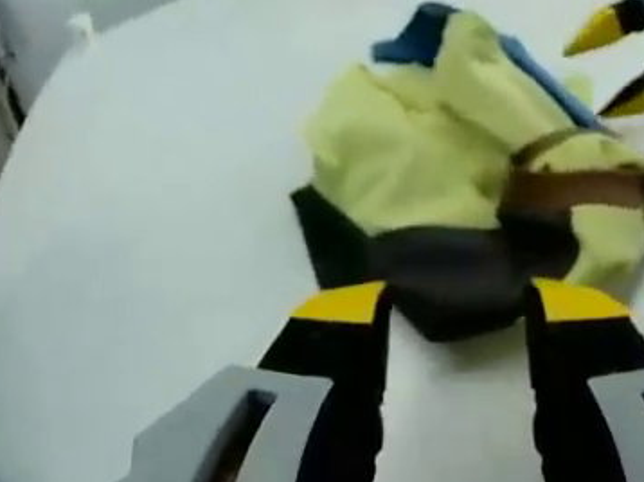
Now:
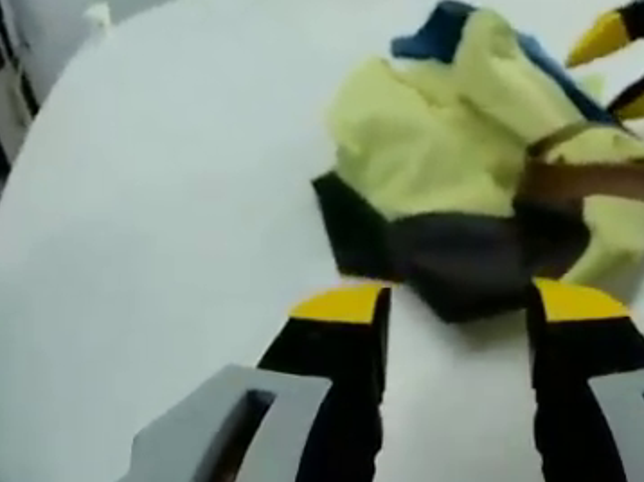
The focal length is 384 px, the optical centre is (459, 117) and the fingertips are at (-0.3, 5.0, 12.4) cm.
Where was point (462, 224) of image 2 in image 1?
[445, 238]
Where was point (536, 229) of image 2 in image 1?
[523, 242]
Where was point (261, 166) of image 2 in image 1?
[241, 178]
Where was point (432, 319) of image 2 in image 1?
[416, 337]
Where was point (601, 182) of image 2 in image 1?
[589, 190]
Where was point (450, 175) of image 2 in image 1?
[432, 186]
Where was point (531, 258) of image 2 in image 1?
[520, 269]
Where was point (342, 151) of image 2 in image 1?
[320, 163]
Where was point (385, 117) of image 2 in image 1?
[364, 126]
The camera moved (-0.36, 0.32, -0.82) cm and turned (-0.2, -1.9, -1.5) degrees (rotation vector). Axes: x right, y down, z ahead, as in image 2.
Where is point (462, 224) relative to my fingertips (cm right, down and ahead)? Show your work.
In image 1: (445, 238)
Lens distortion: too large to triangulate
Depth ~ 18.1 cm
Right of the camera ~ 0.2 cm
Down from the camera ~ 5.2 cm
Offset = (right, down, depth) - fingertips = (0.2, 5.2, 18.1) - (-0.3, 5.0, 12.4) = (0.5, 0.2, 5.7) cm
Between the fingers? no
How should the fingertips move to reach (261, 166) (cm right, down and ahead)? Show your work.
In image 1: (241, 178)
Lens distortion: too large to triangulate
Depth ~ 25.6 cm
Right of the camera ~ -14.7 cm
Down from the camera ~ 3.6 cm
Offset = (right, down, depth) - fingertips = (-14.7, 3.6, 25.6) - (-0.3, 5.0, 12.4) = (-14.4, -1.4, 13.2) cm
Between the fingers? no
